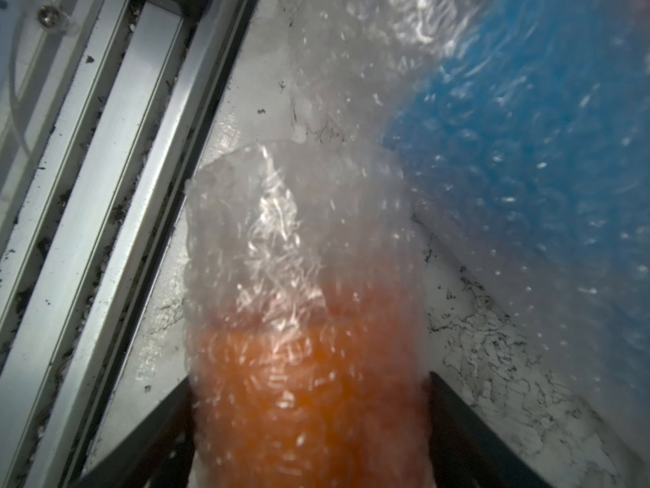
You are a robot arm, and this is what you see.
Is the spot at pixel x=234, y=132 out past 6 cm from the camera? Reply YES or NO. YES
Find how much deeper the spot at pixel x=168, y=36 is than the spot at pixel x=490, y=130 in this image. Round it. about 6 cm
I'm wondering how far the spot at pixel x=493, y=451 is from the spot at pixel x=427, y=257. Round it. about 10 cm
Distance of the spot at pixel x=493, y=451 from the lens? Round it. about 6 cm
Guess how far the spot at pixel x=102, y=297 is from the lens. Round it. about 13 cm
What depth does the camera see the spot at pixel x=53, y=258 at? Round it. about 13 cm
